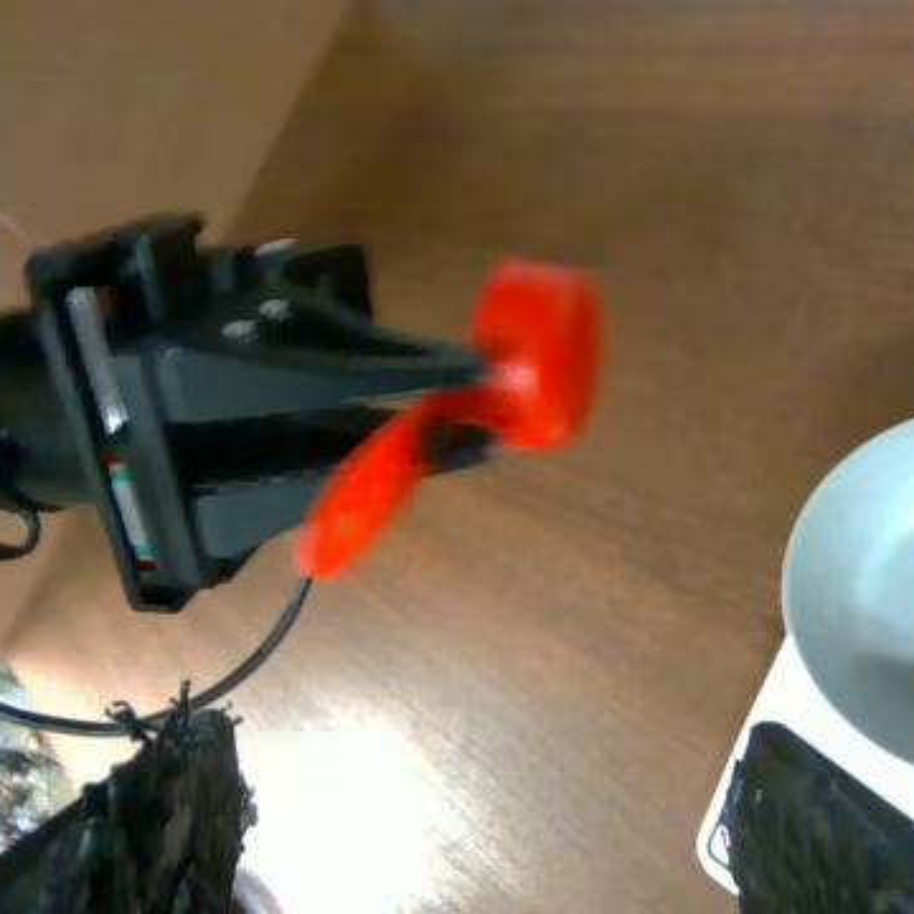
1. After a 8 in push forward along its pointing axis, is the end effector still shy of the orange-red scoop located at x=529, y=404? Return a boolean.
False
